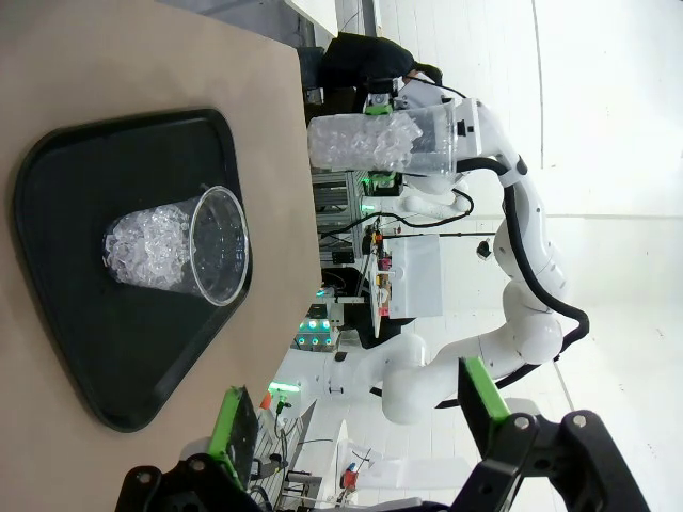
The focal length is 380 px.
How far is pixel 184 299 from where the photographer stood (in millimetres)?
409

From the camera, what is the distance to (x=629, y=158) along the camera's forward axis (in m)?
3.211

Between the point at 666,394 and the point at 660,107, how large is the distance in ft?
9.589

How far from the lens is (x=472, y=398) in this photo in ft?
0.395

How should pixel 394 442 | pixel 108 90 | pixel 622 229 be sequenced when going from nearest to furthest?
1. pixel 108 90
2. pixel 394 442
3. pixel 622 229

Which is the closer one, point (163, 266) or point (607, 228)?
point (163, 266)

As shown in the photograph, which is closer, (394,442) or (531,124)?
(394,442)

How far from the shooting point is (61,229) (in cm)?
23.3

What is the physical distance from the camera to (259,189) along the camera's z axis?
0.606m

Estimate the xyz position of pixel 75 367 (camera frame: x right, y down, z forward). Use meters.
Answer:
(-0.215, 0.070, 0.240)

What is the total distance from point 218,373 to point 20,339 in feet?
1.008

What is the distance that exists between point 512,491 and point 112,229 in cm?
32.3

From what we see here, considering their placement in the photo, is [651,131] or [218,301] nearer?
[218,301]

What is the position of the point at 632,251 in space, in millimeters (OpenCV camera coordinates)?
(3241, -300, 3607)

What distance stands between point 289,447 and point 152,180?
953 millimetres

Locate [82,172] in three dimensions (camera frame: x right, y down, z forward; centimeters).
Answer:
(-21.5, -8.4, 24.8)

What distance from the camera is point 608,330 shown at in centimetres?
348.2

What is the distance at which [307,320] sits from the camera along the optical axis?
303.2 centimetres

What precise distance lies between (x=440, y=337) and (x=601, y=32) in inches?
142.56

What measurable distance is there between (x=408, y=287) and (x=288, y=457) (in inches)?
69.91

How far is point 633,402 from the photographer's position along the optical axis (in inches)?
100.34

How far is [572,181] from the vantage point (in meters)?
3.510

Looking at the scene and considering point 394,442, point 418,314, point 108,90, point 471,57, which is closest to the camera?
point 108,90
